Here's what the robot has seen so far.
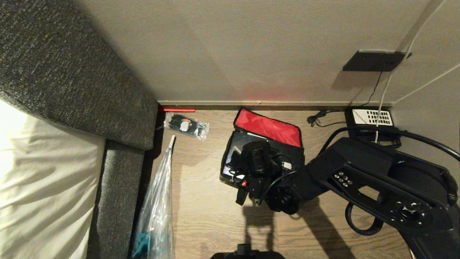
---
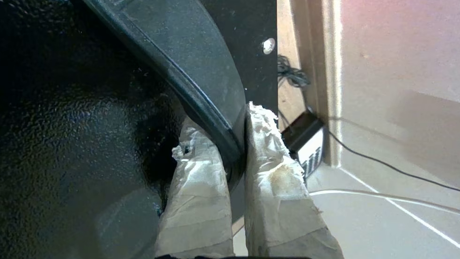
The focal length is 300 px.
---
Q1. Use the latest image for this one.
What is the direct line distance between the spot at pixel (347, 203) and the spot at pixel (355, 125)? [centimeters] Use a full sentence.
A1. The distance from the spot at pixel (347, 203) to the spot at pixel (355, 125) is 27.0 centimetres.

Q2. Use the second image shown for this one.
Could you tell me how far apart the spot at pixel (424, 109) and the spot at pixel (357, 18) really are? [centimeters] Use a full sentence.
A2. The spot at pixel (357, 18) lies at a distance from the spot at pixel (424, 109) of about 17.2 centimetres.

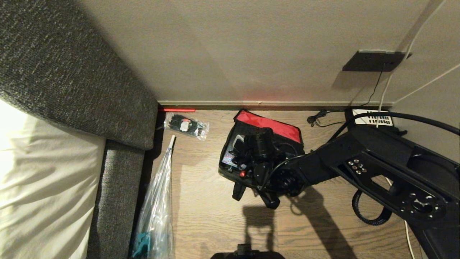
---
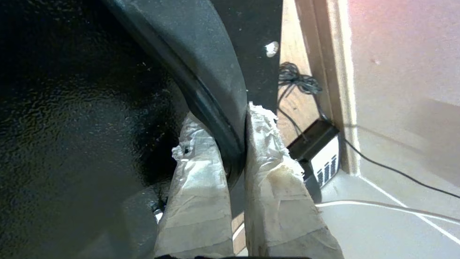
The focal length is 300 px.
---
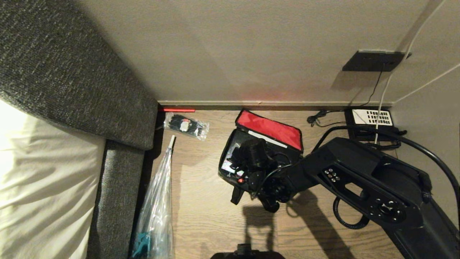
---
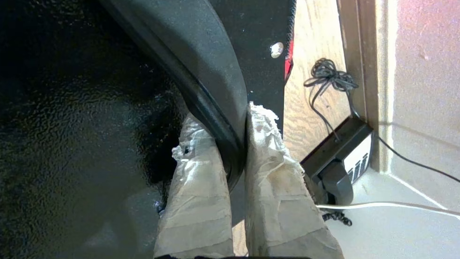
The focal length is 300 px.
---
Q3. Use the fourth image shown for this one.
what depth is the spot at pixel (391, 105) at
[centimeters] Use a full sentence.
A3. The image puts the spot at pixel (391, 105) at a depth of 48.7 centimetres.

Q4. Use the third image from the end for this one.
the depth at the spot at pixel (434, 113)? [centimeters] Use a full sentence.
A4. In camera coordinates, the spot at pixel (434, 113) has a depth of 43.7 centimetres.

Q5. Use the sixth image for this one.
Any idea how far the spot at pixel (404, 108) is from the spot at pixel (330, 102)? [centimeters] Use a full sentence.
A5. A string stretched from the spot at pixel (404, 108) to the spot at pixel (330, 102) would measure 12.1 centimetres.

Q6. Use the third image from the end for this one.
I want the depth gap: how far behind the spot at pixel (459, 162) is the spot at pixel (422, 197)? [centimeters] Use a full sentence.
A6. The depth offset of the spot at pixel (422, 197) relative to the spot at pixel (459, 162) is 15.7 centimetres.

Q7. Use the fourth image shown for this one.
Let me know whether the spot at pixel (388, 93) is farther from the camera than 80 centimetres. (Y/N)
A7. N.

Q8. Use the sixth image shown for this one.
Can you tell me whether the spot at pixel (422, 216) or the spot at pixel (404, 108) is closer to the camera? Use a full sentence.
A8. Of the spot at pixel (422, 216) and the spot at pixel (404, 108), the shallower in depth is the spot at pixel (404, 108).

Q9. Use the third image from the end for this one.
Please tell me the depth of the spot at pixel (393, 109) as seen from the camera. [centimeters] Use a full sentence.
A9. From where the picture was taken, the spot at pixel (393, 109) is about 49.1 centimetres away.

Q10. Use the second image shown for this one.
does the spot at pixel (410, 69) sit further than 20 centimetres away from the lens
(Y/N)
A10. Y.

